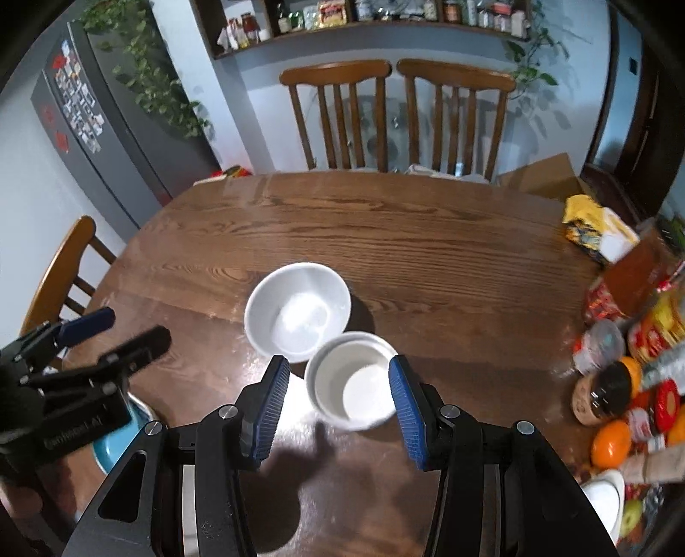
Where in the image can you see the cardboard box? -> <544, 176>
Give a pixel on a wide bowl, and its distance along the optical axis in metres. -> <300, 313>, 0.319 meters
